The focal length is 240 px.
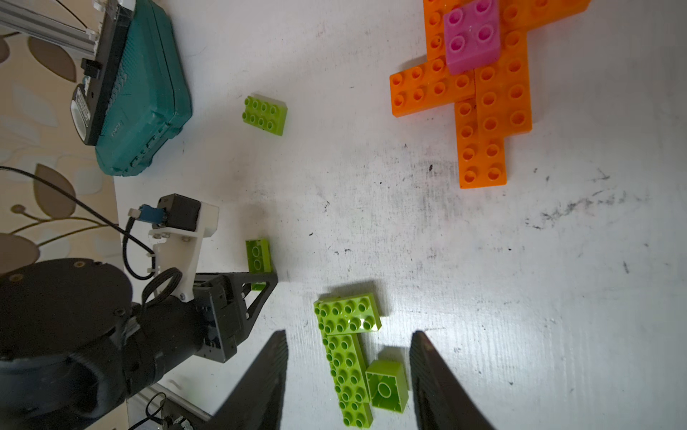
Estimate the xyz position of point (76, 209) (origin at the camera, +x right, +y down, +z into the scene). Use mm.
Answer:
(-648, -1, 569)

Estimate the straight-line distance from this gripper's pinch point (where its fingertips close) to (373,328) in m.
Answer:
0.149

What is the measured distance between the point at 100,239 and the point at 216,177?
503 mm

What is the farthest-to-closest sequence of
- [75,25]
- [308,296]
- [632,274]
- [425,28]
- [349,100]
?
[75,25]
[308,296]
[349,100]
[425,28]
[632,274]

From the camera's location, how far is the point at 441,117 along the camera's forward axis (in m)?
0.206

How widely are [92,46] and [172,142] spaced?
43.6 centimetres

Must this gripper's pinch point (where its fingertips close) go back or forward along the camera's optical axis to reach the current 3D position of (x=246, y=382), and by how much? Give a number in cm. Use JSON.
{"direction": "back", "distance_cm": 2.4}

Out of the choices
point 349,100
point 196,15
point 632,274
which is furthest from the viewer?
point 196,15

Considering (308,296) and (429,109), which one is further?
(308,296)

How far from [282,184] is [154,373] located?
204mm

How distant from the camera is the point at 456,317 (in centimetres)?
21.0

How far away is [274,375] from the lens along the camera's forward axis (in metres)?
0.084

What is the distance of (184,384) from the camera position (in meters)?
0.447

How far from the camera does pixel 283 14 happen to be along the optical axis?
0.282 metres

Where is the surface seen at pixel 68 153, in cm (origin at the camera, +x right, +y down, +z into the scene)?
(-66.0, -12.3, 56.2)

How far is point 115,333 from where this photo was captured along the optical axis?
169 millimetres

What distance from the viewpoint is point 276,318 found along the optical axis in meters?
0.316

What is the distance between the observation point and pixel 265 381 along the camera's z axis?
75 mm

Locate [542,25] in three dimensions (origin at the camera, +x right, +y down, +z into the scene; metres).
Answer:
(0.131, -0.118, 0.163)

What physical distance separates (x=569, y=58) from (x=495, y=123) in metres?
0.063

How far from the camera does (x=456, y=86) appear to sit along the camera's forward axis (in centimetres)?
17.9

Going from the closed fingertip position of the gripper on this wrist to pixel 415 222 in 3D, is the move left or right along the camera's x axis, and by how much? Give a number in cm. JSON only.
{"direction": "right", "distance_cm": 6.1}

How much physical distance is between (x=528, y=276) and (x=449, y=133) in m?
0.121

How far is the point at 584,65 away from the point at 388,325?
245 mm

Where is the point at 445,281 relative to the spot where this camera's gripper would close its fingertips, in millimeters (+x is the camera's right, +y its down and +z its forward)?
(84, 8, 117)

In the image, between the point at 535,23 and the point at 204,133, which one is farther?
the point at 204,133

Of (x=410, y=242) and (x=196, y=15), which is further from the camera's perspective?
(x=196, y=15)
